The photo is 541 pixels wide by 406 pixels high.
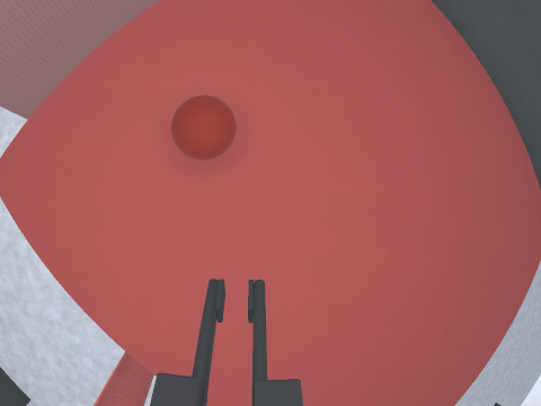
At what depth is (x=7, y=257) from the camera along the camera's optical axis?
28.52 inches

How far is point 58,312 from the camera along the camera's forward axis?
2.546 ft

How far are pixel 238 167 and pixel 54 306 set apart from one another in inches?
42.23

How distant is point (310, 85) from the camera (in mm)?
327

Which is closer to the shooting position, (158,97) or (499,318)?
(158,97)

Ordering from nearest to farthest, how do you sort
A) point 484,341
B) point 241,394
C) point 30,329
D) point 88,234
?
1. point 88,234
2. point 241,394
3. point 484,341
4. point 30,329

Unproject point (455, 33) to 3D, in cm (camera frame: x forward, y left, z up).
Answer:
(40.1, -41.7, 37.1)

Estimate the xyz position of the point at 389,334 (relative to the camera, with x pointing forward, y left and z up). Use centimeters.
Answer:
(35.0, -18.7, -20.3)

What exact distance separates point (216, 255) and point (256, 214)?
0.219ft

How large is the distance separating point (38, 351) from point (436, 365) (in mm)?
1468

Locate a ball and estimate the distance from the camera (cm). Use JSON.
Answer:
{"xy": [203, 128], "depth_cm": 23.3}

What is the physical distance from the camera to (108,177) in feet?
0.905

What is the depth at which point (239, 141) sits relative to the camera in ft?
1.009

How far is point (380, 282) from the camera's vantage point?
34.4cm

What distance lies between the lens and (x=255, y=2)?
313mm

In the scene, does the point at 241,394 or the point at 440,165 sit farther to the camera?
the point at 440,165

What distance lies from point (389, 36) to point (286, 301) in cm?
44.6

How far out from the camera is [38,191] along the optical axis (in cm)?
25.4
